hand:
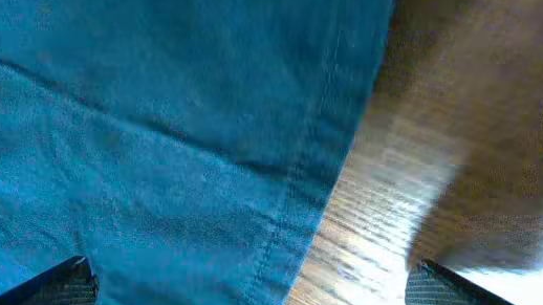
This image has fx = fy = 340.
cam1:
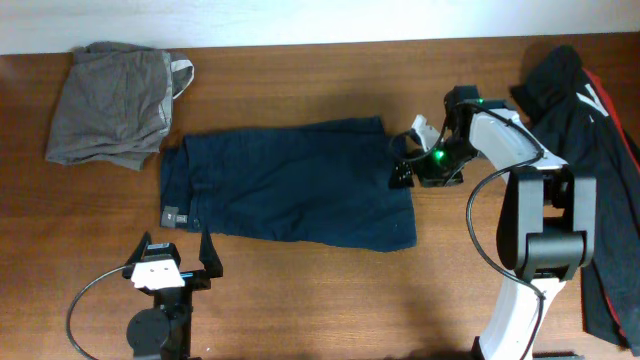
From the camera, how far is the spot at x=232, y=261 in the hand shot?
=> 132 mm
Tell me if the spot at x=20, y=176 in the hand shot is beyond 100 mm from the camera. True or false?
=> true
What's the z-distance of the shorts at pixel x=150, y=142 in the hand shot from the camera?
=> 125 mm
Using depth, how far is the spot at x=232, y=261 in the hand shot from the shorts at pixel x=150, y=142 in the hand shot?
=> 56 mm
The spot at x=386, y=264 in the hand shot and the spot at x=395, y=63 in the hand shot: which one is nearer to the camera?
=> the spot at x=395, y=63 in the hand shot
